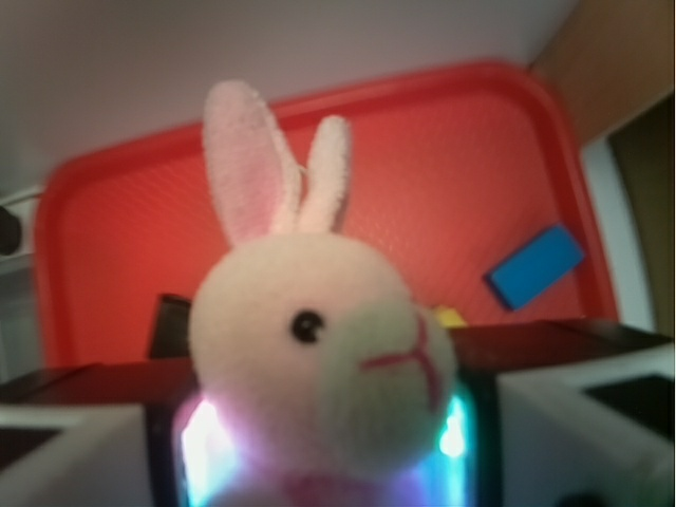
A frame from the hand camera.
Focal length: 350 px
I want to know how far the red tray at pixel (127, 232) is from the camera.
0.256 meters

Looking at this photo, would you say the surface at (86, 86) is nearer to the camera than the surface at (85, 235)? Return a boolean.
True

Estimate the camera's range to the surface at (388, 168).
0.248 meters

